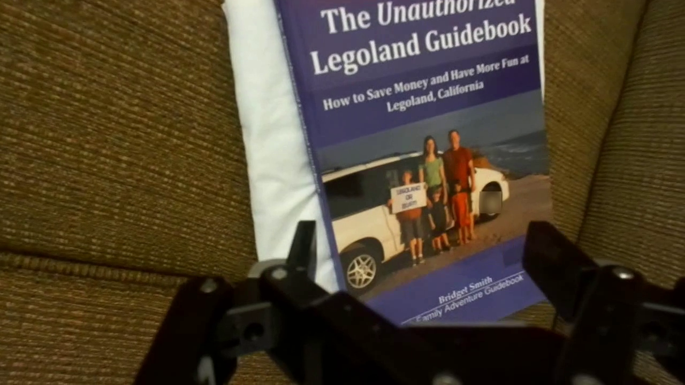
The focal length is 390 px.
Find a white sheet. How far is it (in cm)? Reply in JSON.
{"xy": [284, 198], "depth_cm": 19.8}
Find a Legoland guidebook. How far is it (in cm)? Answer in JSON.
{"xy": [415, 71], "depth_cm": 20.9}
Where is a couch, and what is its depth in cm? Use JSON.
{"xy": [124, 194], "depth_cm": 19.4}
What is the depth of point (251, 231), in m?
0.224
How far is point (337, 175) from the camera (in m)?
0.203
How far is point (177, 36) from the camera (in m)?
0.185
